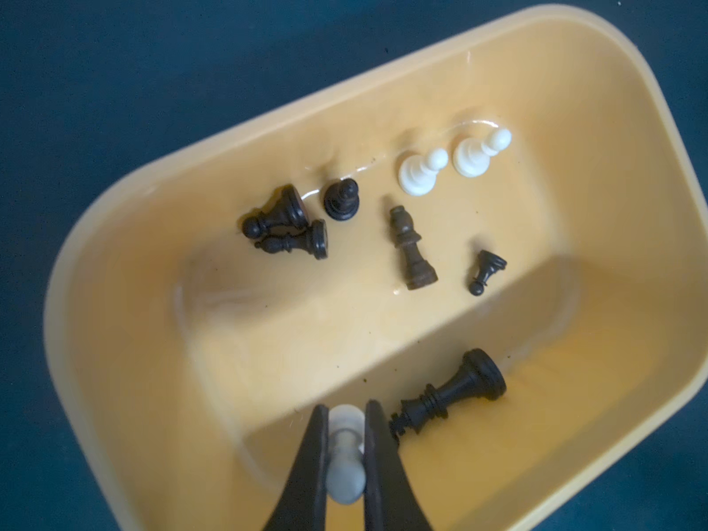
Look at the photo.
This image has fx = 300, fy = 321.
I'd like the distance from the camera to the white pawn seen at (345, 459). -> roughly 0.079 m
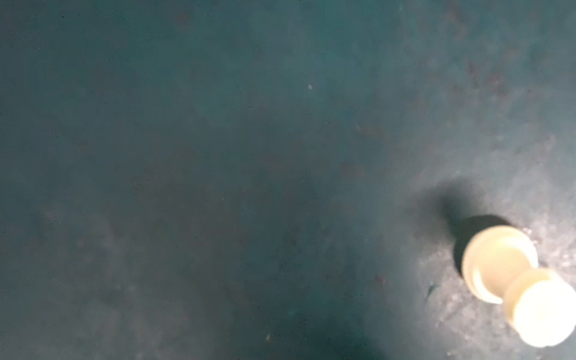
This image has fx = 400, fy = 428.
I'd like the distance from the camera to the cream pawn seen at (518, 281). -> roughly 0.064 m
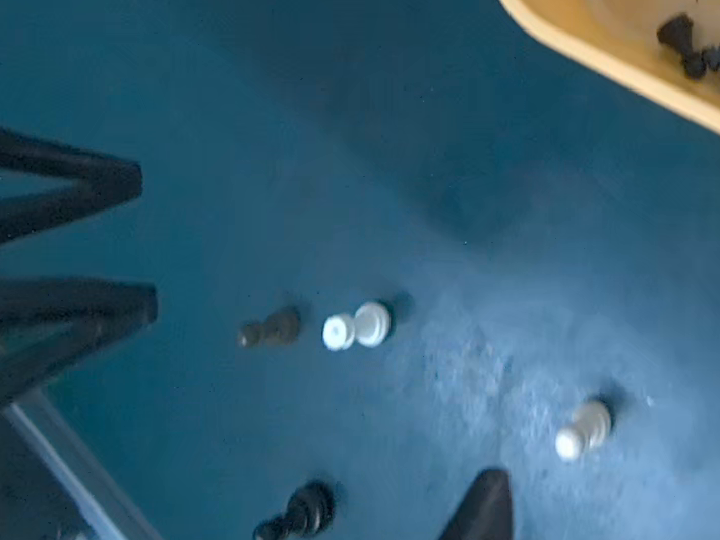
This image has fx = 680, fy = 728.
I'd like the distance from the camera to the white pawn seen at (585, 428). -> roughly 0.277 m
